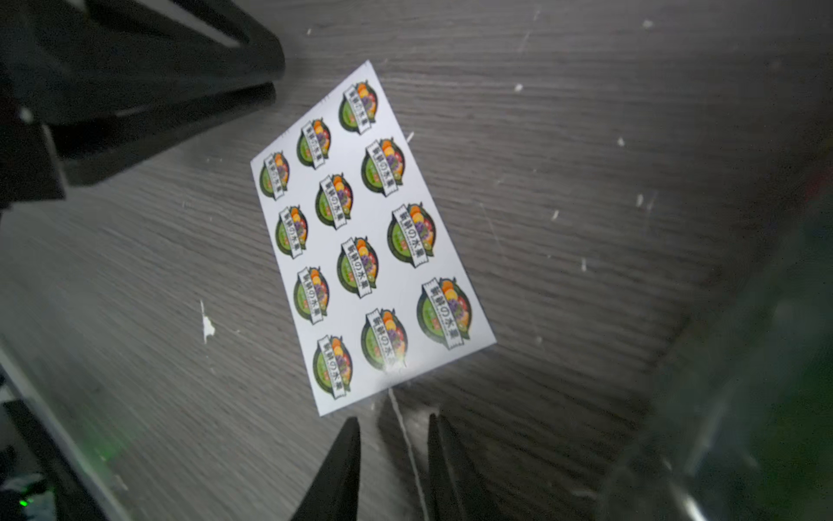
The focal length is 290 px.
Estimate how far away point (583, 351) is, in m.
0.08
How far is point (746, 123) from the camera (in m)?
0.07
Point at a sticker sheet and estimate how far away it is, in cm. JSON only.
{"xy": [360, 234], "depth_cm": 11.5}
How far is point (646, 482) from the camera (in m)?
0.07
